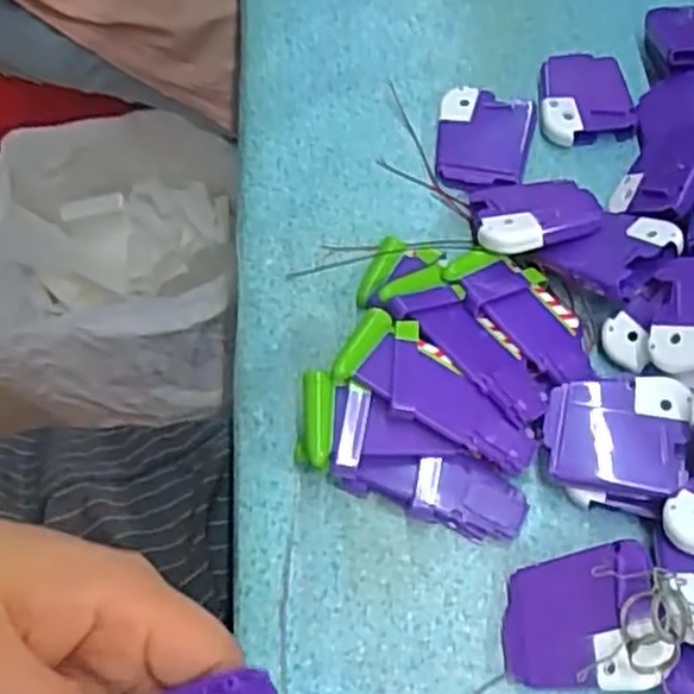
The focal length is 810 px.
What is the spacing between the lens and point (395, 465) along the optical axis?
13.51 inches

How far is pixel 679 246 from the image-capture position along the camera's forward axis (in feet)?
1.162

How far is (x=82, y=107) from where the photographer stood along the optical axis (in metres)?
0.891

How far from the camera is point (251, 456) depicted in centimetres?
36.7

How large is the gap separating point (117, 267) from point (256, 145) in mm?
471

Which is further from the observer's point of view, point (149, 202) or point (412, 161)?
point (149, 202)

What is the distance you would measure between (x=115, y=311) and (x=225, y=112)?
8.30 inches

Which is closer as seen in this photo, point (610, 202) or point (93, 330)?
point (610, 202)

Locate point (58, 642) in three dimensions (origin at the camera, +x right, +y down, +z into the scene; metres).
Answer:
(-0.077, 0.082, 0.246)

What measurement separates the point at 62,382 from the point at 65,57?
0.307 meters

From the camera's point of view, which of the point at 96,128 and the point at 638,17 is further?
the point at 96,128

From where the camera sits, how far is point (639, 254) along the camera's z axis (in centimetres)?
35.9

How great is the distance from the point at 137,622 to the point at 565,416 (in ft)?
0.587

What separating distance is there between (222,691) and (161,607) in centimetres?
3.0

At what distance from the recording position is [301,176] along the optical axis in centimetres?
43.9

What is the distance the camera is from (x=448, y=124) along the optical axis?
0.434m

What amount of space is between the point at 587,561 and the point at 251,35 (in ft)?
1.202

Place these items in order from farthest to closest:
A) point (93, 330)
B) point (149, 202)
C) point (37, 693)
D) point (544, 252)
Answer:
1. point (149, 202)
2. point (93, 330)
3. point (544, 252)
4. point (37, 693)

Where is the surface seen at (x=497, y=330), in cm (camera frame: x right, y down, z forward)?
(7.0, -0.8, 36.6)

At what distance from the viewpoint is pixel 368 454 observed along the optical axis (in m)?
0.336

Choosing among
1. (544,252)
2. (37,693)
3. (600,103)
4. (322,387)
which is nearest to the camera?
(37,693)

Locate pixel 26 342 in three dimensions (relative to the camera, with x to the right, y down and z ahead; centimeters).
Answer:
(-27.5, -0.4, 79.6)

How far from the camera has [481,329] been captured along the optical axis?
36.5cm
